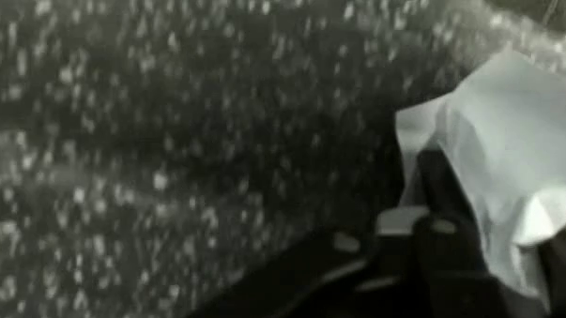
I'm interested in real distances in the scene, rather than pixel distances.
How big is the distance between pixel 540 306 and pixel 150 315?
99mm

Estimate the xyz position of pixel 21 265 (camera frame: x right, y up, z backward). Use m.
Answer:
(-0.063, -0.025, -0.176)

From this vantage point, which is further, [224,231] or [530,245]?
[224,231]

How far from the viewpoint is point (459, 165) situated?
150 millimetres

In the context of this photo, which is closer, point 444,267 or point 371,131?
point 444,267

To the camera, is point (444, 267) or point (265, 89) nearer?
point (444, 267)

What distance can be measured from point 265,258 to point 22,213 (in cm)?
5.9

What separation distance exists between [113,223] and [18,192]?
0.075 feet

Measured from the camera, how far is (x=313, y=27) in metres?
0.162

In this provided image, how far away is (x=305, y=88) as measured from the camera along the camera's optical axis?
16.7 cm

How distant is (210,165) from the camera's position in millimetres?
171

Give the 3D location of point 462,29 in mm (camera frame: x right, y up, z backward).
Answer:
(44, 32, -164)

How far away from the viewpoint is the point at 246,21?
0.161 m

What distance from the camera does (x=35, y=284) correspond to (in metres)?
0.178

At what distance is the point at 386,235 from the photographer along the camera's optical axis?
0.128 metres

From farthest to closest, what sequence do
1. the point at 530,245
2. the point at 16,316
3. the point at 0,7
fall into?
the point at 16,316, the point at 0,7, the point at 530,245

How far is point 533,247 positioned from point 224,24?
8.4 centimetres

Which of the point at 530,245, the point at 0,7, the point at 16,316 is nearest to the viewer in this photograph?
the point at 530,245

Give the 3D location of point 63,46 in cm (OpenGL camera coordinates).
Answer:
(-5.0, 2.6, -16.1)

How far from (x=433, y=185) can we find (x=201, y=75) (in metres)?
0.060

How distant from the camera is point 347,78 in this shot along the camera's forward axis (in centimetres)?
16.7

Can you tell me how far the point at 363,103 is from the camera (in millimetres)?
169

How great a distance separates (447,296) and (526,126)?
6.1 cm
